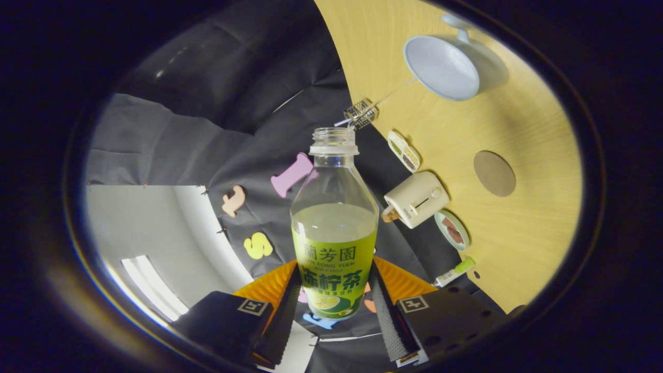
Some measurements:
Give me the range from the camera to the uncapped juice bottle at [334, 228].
4 inches
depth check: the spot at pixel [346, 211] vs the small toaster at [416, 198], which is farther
the small toaster at [416, 198]
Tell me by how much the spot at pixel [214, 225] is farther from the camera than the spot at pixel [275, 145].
9 inches
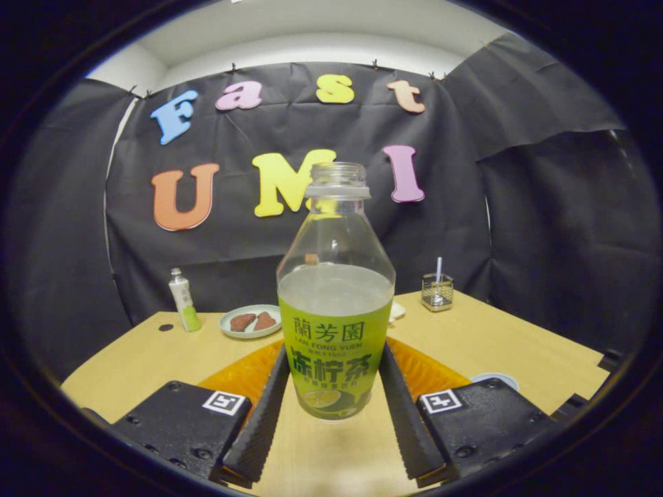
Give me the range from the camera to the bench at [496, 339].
13 inches
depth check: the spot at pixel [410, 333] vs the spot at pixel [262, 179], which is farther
the spot at pixel [262, 179]
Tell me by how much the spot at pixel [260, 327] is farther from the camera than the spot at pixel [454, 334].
5 inches
